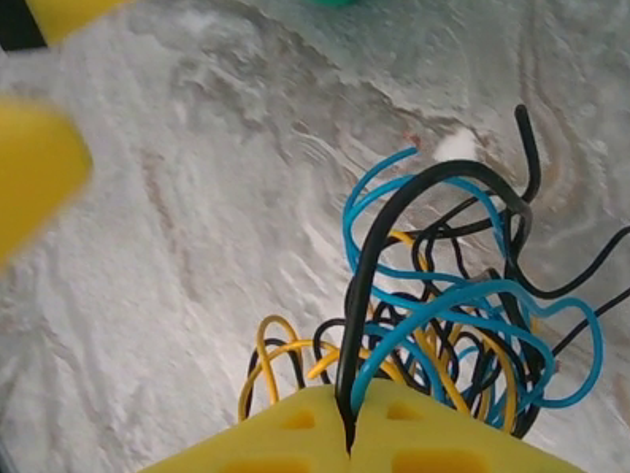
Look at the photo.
Estimate depth: pixel (473, 442). (Unit: inches)
Answer: 2.9
which is deeper pixel (332, 411) or pixel (23, 326)
Answer: pixel (23, 326)
I'd like the distance from the camera to pixel (322, 67). (Unit: inches)
Answer: 12.5
